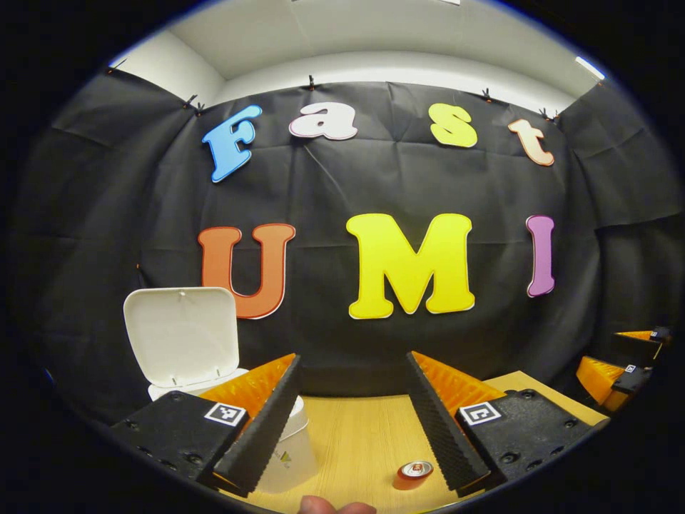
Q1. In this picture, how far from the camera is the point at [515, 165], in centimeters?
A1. 55.5 cm

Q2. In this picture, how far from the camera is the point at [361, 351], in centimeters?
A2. 56.3 cm

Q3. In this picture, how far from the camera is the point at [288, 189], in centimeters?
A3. 63.1 cm

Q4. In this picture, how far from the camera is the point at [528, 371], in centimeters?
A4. 51.9 cm

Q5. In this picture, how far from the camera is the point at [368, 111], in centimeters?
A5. 67.1 cm

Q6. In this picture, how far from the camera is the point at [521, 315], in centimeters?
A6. 52.5 cm

